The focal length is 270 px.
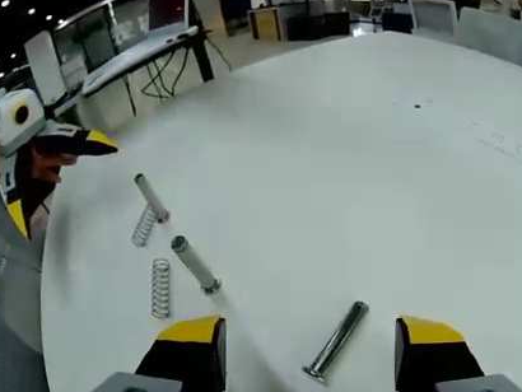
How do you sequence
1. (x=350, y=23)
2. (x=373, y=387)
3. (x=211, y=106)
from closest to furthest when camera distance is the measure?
(x=373, y=387) → (x=211, y=106) → (x=350, y=23)

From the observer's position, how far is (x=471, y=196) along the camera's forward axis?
20.3 cm

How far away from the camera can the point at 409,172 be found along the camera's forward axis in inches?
9.80

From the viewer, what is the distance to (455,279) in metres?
0.154

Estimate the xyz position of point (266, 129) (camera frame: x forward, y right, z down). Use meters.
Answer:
(0.379, 0.007, -0.096)

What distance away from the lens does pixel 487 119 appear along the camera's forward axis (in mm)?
292

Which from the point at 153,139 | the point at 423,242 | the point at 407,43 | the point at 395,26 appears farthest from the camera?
the point at 395,26

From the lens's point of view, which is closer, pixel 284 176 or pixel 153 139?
pixel 284 176

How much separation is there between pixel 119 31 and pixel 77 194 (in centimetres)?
580.0

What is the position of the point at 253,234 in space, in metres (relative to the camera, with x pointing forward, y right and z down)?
(0.238, -0.006, 0.034)

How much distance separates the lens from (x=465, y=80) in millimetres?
413

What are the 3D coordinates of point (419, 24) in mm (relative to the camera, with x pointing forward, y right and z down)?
(1785, 1369, -1601)

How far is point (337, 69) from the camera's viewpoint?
1.758 ft

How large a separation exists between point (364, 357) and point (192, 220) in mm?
201

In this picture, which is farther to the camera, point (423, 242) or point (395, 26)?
point (395, 26)

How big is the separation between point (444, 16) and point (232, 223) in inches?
97.27

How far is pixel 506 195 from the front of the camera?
0.190 metres

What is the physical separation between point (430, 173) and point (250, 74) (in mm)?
520

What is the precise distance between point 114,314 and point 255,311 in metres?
0.136

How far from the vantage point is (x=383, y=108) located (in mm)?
361

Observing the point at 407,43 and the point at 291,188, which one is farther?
the point at 407,43

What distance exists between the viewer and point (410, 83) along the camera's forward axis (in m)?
0.426

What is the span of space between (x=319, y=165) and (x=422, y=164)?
0.373 feet
